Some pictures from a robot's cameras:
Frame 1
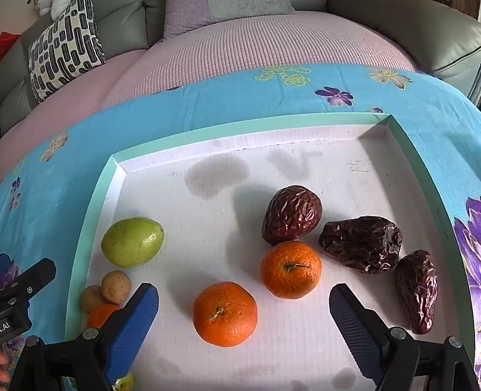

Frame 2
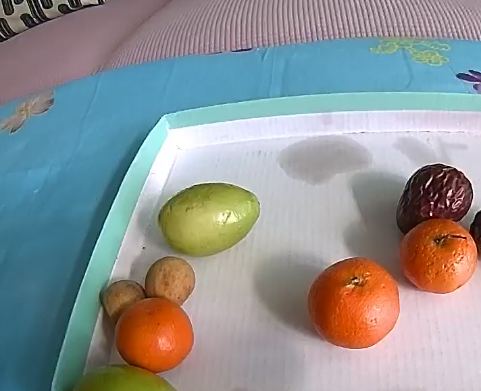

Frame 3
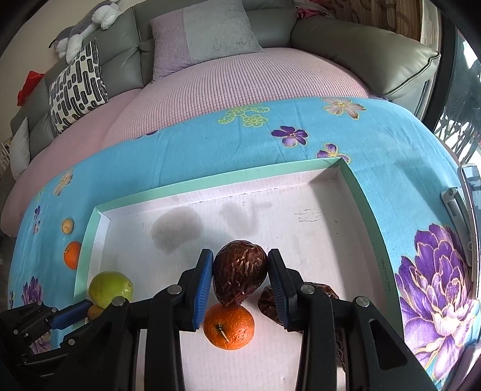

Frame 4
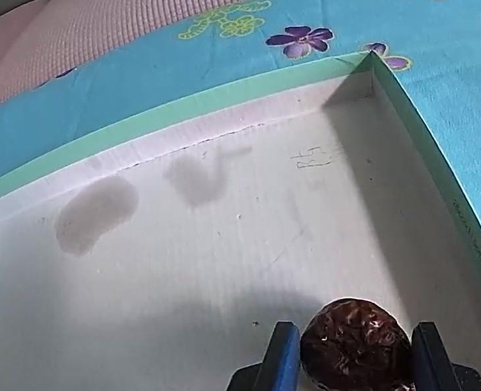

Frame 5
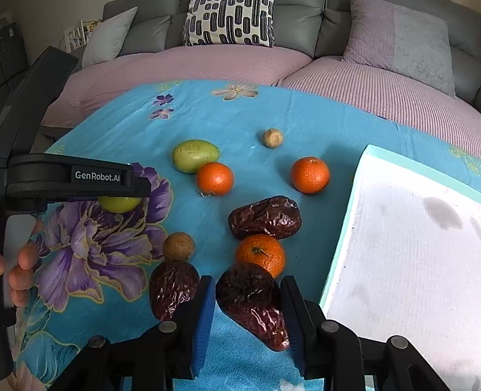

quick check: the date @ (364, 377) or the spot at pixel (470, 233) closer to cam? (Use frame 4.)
The date @ (364, 377).

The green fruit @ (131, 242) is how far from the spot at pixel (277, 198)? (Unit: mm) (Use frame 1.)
105 millimetres.

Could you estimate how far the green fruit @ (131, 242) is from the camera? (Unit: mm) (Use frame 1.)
146 millimetres.

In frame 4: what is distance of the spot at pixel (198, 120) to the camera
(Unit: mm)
226 millimetres.

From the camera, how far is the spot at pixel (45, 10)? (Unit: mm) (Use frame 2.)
830 millimetres.

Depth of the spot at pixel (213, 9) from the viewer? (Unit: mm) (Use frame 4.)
352 millimetres.

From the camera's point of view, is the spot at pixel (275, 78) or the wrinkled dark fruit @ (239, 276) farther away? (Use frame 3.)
The spot at pixel (275, 78).

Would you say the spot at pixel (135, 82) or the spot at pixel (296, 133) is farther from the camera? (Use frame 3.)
The spot at pixel (135, 82).

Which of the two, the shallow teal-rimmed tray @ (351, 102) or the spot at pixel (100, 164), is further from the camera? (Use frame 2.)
The spot at pixel (100, 164).

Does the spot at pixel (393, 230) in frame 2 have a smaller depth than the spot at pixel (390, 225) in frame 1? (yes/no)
No.

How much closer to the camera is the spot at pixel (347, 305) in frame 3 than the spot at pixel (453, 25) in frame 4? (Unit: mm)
180 millimetres.

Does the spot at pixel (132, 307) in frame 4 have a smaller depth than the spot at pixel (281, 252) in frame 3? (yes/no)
No.

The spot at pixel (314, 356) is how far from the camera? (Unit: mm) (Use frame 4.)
117 millimetres.

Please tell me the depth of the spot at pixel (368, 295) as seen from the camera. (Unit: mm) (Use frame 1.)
126 millimetres.

